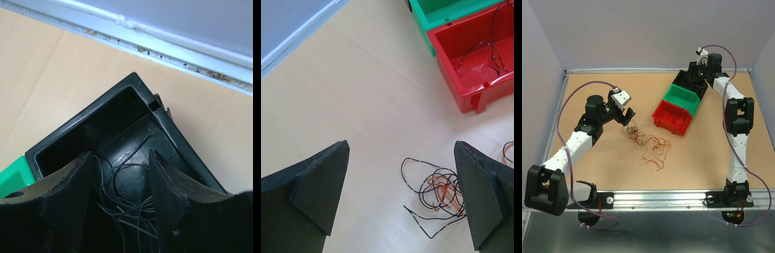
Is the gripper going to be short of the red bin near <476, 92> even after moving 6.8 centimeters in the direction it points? Yes.
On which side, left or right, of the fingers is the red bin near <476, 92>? Right.
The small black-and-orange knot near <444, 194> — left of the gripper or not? No.
